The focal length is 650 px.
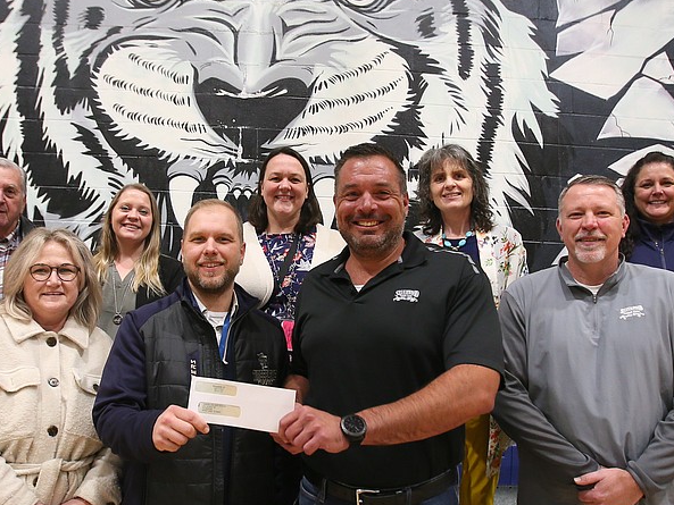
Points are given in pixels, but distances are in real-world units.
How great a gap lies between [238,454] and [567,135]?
10.0 ft

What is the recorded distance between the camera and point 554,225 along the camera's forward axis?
154 inches

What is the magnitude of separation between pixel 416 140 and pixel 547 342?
219 cm

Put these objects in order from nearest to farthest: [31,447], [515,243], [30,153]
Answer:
1. [31,447]
2. [515,243]
3. [30,153]

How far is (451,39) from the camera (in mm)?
3980

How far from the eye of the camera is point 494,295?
2.33 meters

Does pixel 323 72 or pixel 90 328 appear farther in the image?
pixel 323 72

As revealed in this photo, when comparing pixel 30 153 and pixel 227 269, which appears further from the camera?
pixel 30 153

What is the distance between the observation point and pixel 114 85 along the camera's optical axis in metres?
3.75

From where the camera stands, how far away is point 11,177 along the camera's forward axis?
260 cm

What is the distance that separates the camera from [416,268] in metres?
1.74

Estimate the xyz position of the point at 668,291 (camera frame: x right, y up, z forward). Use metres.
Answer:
(0.95, -0.11, 1.90)

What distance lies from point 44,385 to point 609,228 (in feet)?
5.44

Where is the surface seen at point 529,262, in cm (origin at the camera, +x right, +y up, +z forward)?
(113, -6, 387)

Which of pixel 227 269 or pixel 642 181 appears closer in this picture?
pixel 227 269

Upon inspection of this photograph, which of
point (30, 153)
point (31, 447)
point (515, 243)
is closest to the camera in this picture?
point (31, 447)

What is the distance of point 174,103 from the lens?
3751 mm

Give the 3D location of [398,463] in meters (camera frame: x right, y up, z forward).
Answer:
(0.15, -0.53, 1.61)

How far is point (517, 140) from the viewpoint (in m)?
3.94

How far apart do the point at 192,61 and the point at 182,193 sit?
0.79m

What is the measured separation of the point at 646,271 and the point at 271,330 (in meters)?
1.12

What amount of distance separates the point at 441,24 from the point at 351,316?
2845 millimetres

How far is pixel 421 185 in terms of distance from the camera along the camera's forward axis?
251 centimetres
